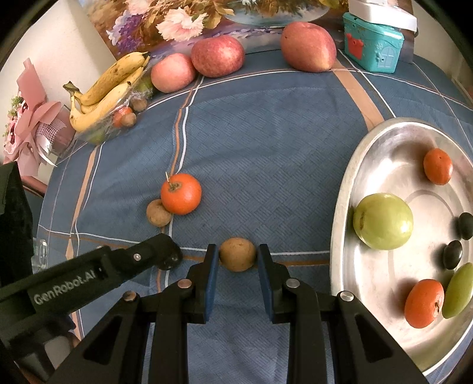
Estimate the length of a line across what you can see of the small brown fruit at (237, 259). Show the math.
Real span ≈ 2.5 cm
Edges: (237, 237), (237, 272)
Apparent span = 272 − 237 = 35 px
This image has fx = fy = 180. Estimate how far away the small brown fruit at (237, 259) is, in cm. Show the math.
Distance = focal length × real span / apparent span = 180 × 2.5 / 35 = 12.9 cm
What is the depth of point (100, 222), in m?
0.196
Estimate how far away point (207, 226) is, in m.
0.151
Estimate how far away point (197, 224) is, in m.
0.154
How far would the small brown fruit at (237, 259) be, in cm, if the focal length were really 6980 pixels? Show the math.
Distance = focal length × real span / apparent span = 6980 × 2.5 / 35 = 498.6 cm
